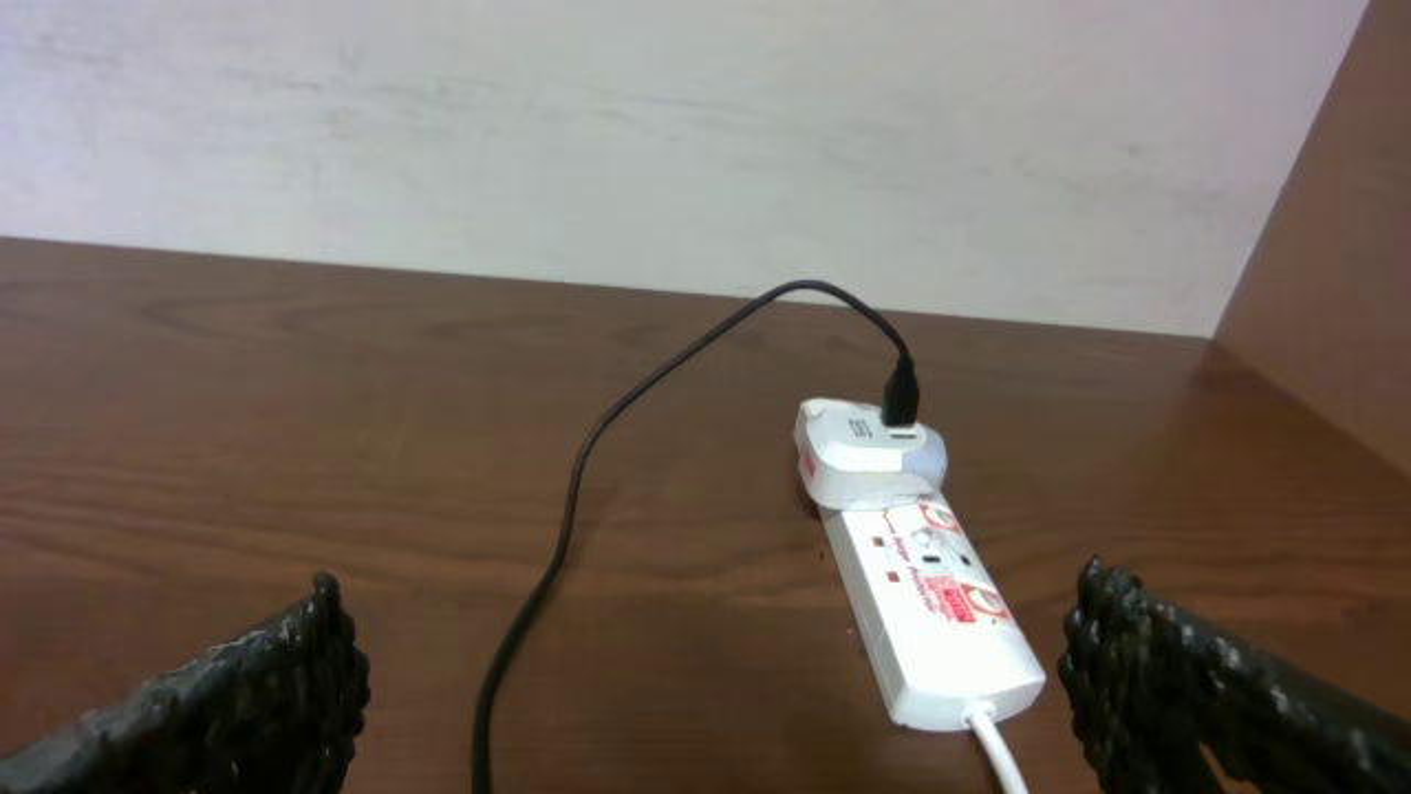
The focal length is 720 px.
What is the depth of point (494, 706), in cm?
26.4
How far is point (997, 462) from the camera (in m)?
0.445
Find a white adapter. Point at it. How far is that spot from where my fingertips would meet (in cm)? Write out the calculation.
Where the fingertips would meet: at (697, 656), depth ≈ 9.5 cm
White adapter: at (957, 669), depth ≈ 27.5 cm
Forward = object depth - fingertip depth = 27.5 - 9.5 = 18.0 cm
Right of the fingertips ≈ 10.0 cm
Down from the fingertips ≈ 7.2 cm
Distance = sqrt(forward^2 + right^2 + down^2) = sqrt(18.0^2 + 10.0^2 + 7.2^2) = 21.8 cm
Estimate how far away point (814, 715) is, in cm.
27.6
